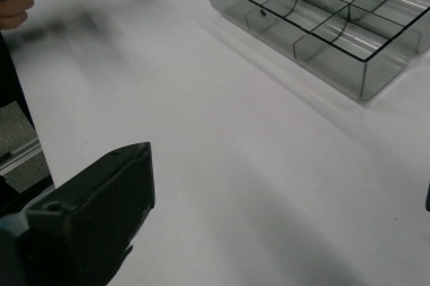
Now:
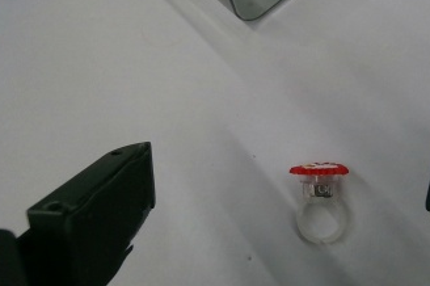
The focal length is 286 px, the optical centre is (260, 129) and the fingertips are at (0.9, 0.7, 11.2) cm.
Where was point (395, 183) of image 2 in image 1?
out of view
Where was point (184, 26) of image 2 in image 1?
[301, 105]
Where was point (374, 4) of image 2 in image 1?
out of view
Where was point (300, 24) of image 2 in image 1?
[408, 103]
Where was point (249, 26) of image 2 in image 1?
[361, 106]
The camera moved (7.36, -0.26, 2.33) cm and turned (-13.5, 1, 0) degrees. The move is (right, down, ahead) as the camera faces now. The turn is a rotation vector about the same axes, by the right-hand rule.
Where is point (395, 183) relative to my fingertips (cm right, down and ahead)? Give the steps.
Same point in image 1: out of view, so can't triangulate
Depth by eye ~ 12.1 cm
Right of the camera = (x - centre x) * depth / focal length = (395 - 260) * 12.1 / 286 = 5.7 cm
Down from the camera = (y - centre y) * depth / focal length = (183 - 129) * 12.1 / 286 = 2.3 cm
Offset = (right, down, depth) - fingertips = (5.7, 2.3, 12.1) - (0.9, 0.7, 11.2) = (4.8, 1.6, 0.9) cm
If I closed now, would that point be between the fingertips? maybe
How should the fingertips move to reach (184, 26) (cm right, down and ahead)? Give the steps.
Same point in image 1: (301, 105)
Lens distortion: small
Without the rotation = (301, 105) rotated by (13.5, -1, 0) degrees = (298, 35)
Shift in x = 298 - 184 = 114 px
Pixels from centre = 298 - 260 = 38 px
Depth = (focal length * move right - pixels from centre * move ahead) / shift = (286 * 7.36 - 38 * 2.33) / 114 = (2104.96 - 88.54) / 114 = 2016.42 / 114 = 17.7 cm
Right of the camera = (x - centre x) * depth / focal length = (184 - 260) * 17.7 / 286 = -4.7 cm
Down from the camera = (y - centre y) * depth / focal length = (26 - 129) * 17.7 / 286 = -6.4 cm
Offset = (right, down, depth) - fingertips = (-4.7, -6.4, 17.7) - (0.9, 0.7, 11.2) = (-5.6, -7.1, 6.5) cm
If I closed now, would that point be between the fingertips? no
